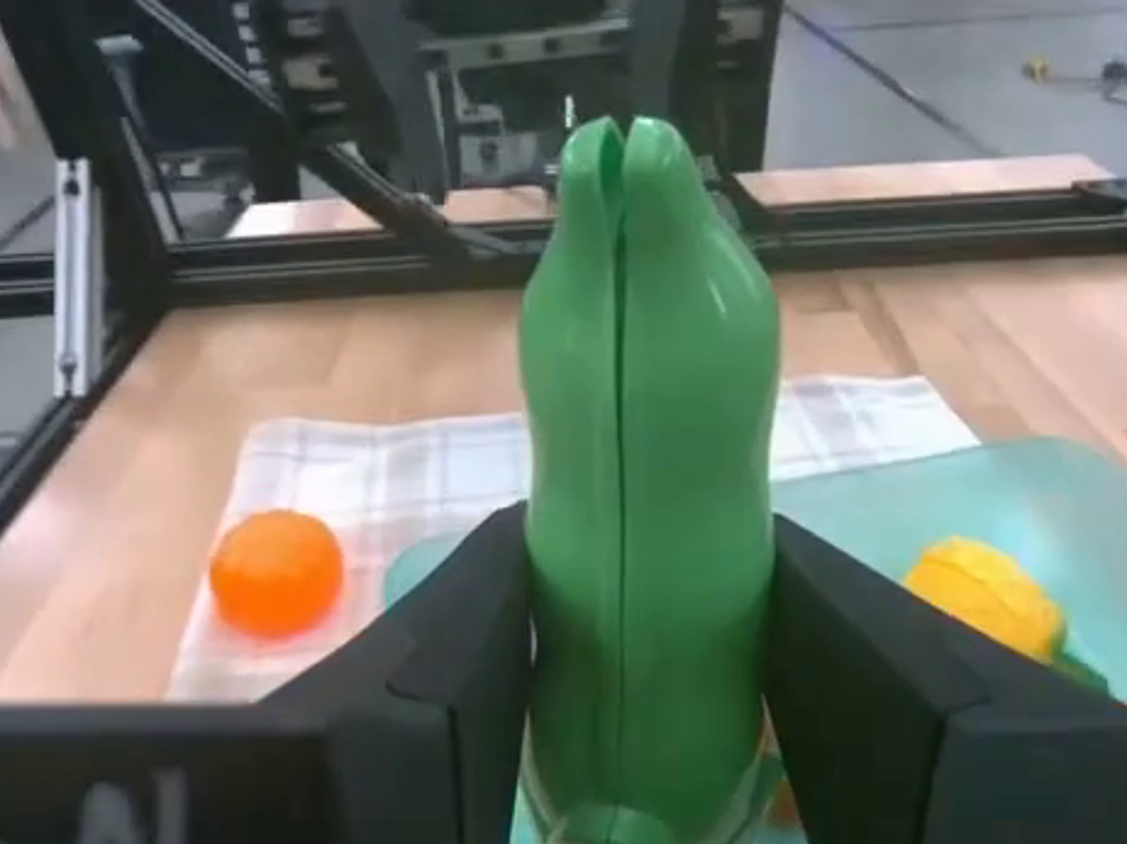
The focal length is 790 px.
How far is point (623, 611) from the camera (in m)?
0.080
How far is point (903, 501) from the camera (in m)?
0.291
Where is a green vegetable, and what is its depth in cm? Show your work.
Pixel: (650, 489)
Opposite edges: (528, 497), (769, 497)
Span in pixels = 769 − 528 = 241 px
True span ≈ 2.6 cm
Distance from the camera = focal length × true span / span in pixels = 790 × 2.6 / 241 = 8.5 cm
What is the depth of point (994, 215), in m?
0.564
